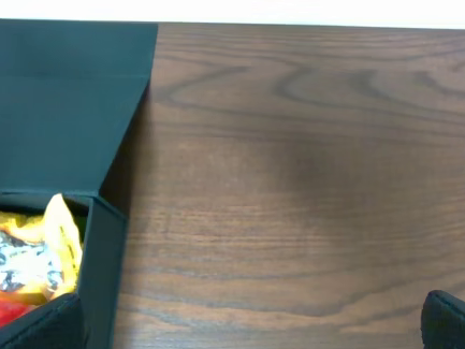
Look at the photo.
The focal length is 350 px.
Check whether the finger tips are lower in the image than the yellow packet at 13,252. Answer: Yes.
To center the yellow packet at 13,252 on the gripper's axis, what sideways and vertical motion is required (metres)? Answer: 0.192 metres to the left, then 0.091 metres down.
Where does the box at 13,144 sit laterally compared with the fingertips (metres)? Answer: 0.212 metres to the left.
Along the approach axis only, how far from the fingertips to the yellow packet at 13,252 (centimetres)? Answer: 16.2 centimetres.
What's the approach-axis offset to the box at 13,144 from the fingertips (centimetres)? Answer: 22.5 centimetres.
